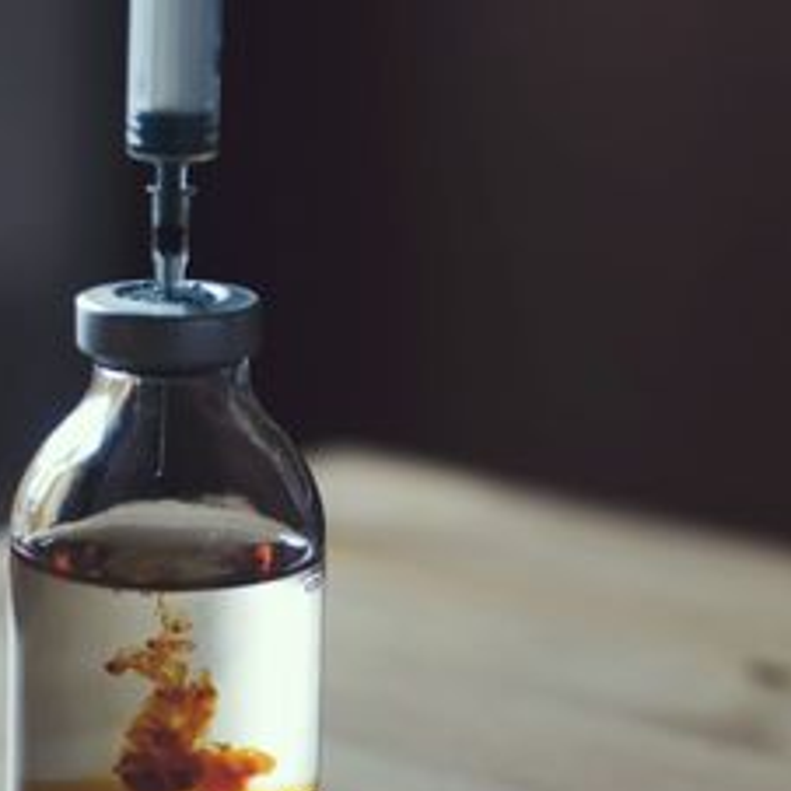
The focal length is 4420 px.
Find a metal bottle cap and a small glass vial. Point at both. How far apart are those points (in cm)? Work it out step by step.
Metal bottle cap: pixel (169, 327), depth ≈ 65.9 cm
Small glass vial: pixel (169, 649), depth ≈ 66.7 cm
Offset in the image plane ≈ 4.8 cm
Depth offset = 66.7 - 65.9 = 0.8 cm
Distance = √(offset in the image plane² + depth offset²) = √(4.8² + 0.8²) = 4.9 cm
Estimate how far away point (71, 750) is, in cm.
67.5
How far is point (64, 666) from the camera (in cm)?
67.4
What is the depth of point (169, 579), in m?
0.67
